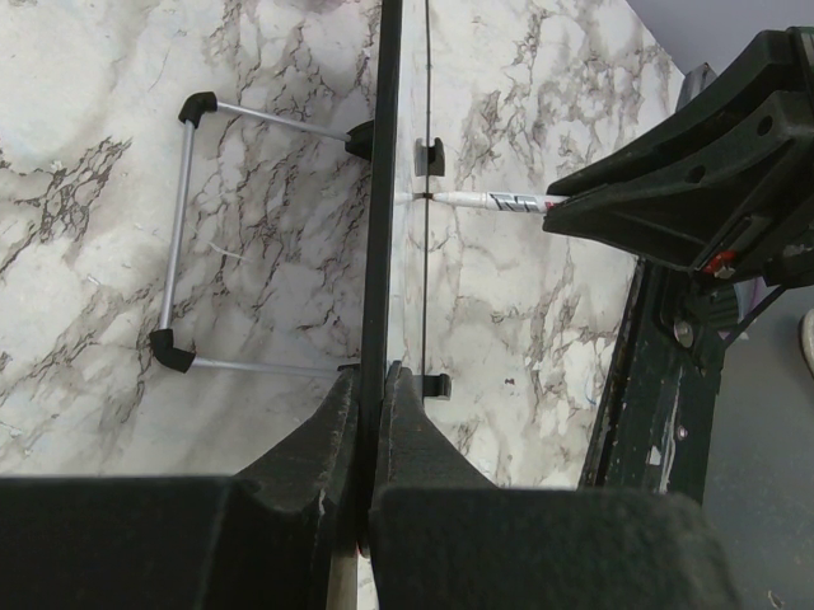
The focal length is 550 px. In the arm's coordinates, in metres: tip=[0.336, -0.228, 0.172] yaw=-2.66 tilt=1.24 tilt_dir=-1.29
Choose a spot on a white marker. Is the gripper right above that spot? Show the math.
White marker: at (505, 202)
Spot straight below the gripper: (220, 431)
Error right in the image ≈ 0.118 m
Error up in the image ≈ 0.119 m
Image right, in the arm's axes = (cos(yaw), sin(yaw)) = (cos(-2.66), sin(-2.66)) = (-0.886, -0.463)
Image up, in the arm's axes = (-sin(yaw), cos(yaw)) = (0.463, -0.886)
Move = error right × image right + error up × image up = 0.118 × (-0.886, -0.463) + 0.119 × (0.463, -0.886) = (-0.049, -0.160) m
Target = tip + move = (0.336, -0.228) + (-0.049, -0.160) = (0.287, -0.388) m
Distance to move = √((-0.049)² + (-0.160)²) = 0.167 m
Lined up (within 0.02 m)? 0.167 ≥ 0.02, so no
